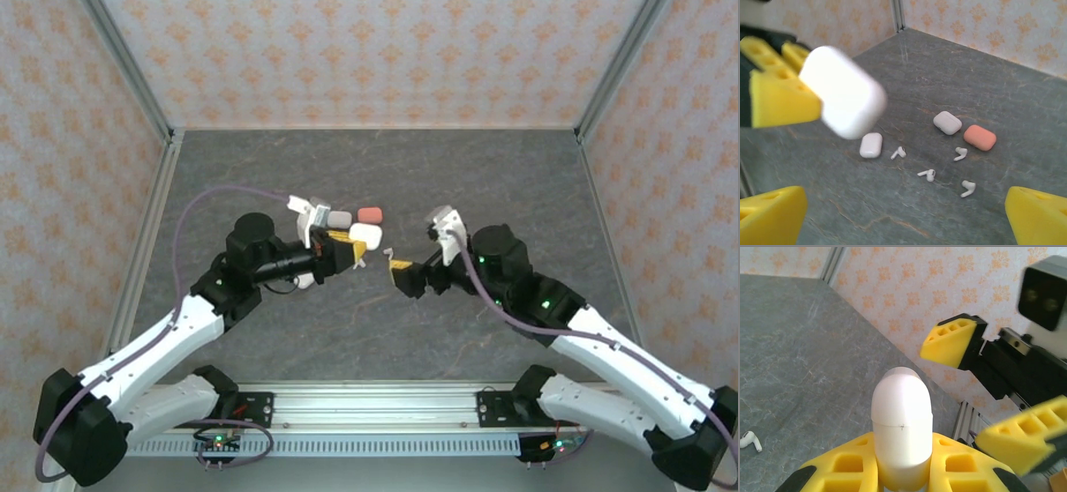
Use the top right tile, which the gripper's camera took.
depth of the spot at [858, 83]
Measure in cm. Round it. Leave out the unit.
12
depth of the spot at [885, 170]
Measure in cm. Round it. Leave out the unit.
40
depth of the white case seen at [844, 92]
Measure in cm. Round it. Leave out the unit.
12
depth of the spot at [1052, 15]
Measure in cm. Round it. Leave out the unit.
47
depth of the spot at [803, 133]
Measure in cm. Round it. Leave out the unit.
50
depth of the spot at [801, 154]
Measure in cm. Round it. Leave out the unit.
45
